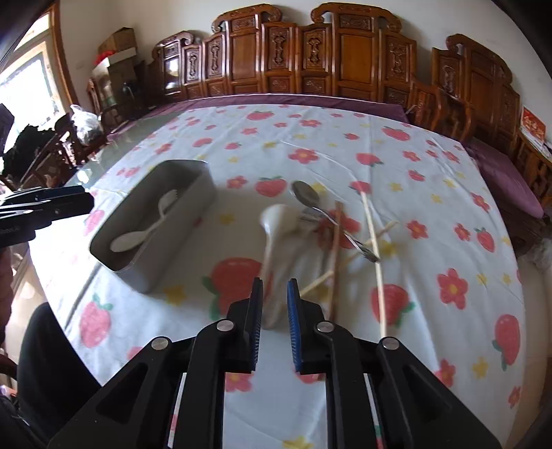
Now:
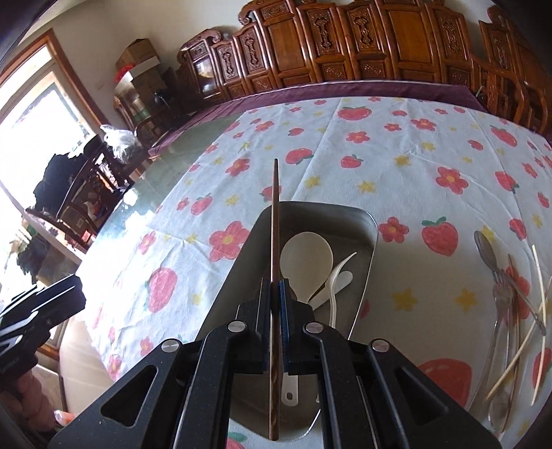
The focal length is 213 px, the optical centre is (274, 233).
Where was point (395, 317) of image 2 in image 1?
[216, 227]
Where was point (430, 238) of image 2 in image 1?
[261, 187]
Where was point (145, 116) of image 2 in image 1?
[112, 103]
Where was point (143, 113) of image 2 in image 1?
[110, 100]
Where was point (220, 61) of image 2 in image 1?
[187, 63]
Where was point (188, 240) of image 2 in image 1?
[118, 192]
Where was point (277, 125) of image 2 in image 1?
[202, 122]
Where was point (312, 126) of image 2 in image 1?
[224, 123]
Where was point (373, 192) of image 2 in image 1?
[235, 162]
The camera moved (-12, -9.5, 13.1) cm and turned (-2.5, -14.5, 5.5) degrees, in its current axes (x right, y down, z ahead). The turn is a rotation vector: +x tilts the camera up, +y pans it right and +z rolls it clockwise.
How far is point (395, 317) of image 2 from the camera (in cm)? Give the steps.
Match in image 1: (216, 227)
Lens distortion: too large to triangulate
Depth ≈ 16.5 cm
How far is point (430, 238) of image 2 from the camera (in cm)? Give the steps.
Match in image 1: (261, 187)
Lens distortion: too large to triangulate
Depth ≈ 19.3 cm
